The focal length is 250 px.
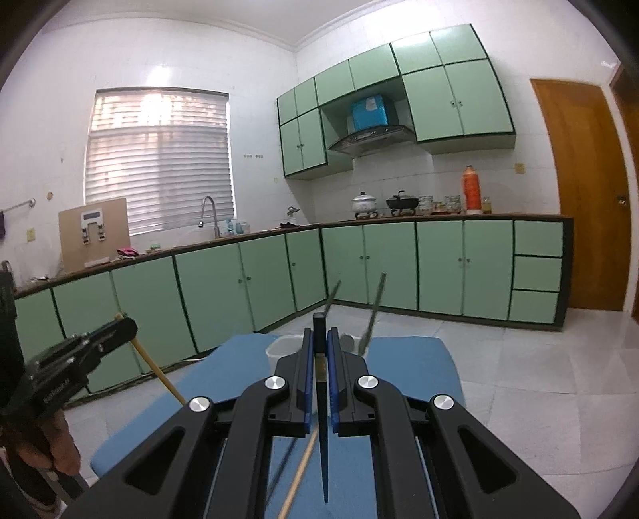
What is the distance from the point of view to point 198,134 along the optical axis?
73.60 inches

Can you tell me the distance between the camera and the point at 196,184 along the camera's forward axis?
1.934m

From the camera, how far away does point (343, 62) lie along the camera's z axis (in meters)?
1.759

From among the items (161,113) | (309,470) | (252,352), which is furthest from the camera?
(161,113)

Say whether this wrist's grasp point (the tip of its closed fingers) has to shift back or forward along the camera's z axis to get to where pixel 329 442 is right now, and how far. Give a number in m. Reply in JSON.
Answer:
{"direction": "forward", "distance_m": 0.173}

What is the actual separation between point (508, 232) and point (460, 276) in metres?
0.483

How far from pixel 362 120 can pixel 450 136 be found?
931mm

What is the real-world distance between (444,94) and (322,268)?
6.435ft

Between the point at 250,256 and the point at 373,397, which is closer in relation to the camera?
the point at 373,397

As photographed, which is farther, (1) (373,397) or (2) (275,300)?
(2) (275,300)

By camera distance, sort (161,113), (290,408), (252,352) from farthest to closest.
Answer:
(161,113) > (252,352) > (290,408)

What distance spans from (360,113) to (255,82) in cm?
141.9

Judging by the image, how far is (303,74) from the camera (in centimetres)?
263.3

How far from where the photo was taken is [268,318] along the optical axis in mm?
1944

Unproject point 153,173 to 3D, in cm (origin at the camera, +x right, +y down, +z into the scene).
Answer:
(-141.4, -84.0, 161.8)

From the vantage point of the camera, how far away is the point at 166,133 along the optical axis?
163.3cm

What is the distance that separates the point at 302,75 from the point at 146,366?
3800 mm

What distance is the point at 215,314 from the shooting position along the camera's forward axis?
159.6 centimetres

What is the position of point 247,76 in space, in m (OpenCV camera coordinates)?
(-0.857, -2.325, 2.142)

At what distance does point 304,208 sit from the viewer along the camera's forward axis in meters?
2.955

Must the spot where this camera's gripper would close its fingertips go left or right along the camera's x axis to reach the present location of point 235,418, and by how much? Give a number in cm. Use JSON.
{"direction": "left", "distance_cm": 2.4}

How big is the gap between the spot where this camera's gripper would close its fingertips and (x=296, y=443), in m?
0.285

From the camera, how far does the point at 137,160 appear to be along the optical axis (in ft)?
4.863

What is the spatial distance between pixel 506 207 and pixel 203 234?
267.6cm

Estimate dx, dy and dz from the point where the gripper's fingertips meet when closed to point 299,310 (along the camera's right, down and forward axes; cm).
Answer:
(-18.7, 31.3, 208.6)

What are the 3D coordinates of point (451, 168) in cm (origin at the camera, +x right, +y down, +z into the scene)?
(120.3, -94.7, 187.4)

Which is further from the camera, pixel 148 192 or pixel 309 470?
pixel 148 192
